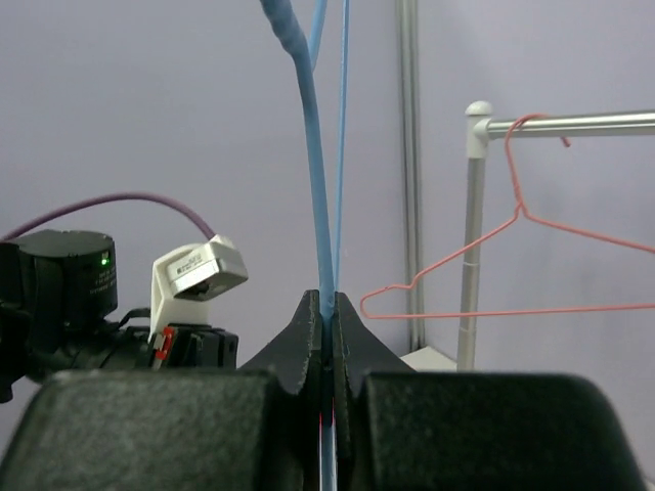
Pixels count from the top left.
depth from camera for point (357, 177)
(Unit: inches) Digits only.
33.3
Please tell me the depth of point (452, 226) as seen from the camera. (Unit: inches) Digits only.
32.7
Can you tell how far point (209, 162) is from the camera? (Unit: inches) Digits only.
27.3
